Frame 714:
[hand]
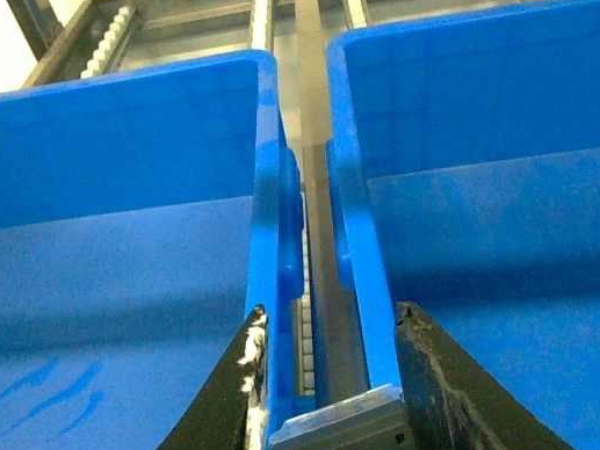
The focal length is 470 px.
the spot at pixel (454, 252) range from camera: 16.2 inches.
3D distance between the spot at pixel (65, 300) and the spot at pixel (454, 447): 17.6 inches.
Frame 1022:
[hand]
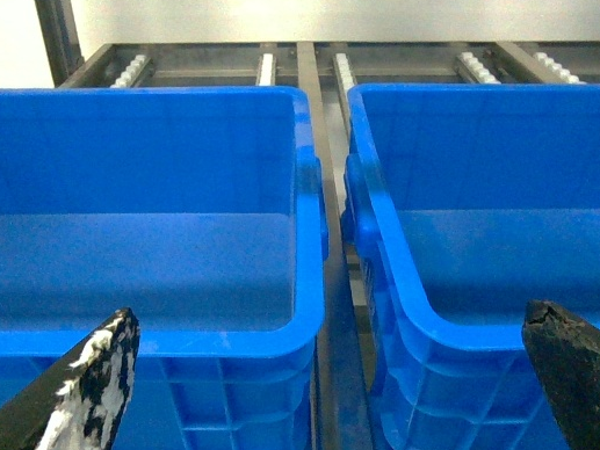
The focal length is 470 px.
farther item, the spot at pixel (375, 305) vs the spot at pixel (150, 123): The spot at pixel (150, 123).
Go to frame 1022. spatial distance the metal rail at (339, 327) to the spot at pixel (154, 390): 7.8 inches.
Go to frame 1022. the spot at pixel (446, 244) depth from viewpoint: 20.5 inches.
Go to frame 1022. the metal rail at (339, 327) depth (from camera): 16.1 inches.
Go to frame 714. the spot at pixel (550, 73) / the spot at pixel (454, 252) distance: 6.7 inches.
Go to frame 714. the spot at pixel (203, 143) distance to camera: 16.9 inches.
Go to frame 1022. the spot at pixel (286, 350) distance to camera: 8.6 inches.
